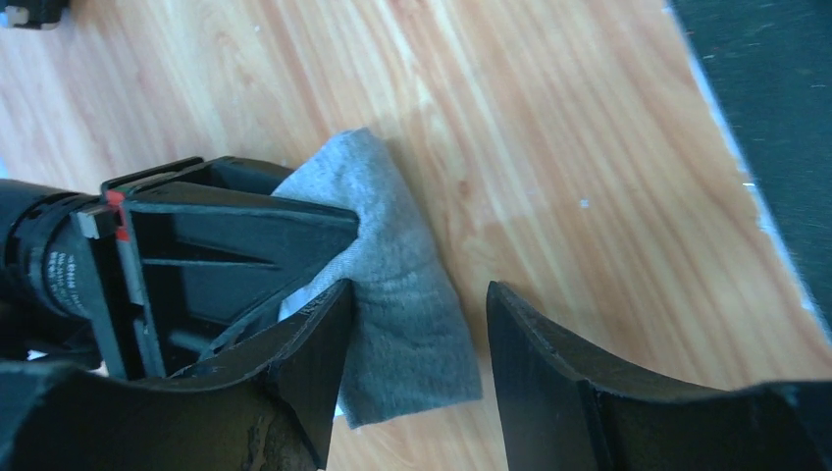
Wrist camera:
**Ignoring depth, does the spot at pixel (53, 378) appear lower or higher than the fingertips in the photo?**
lower

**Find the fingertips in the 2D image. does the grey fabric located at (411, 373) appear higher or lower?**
lower

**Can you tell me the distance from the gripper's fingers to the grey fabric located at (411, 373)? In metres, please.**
0.032

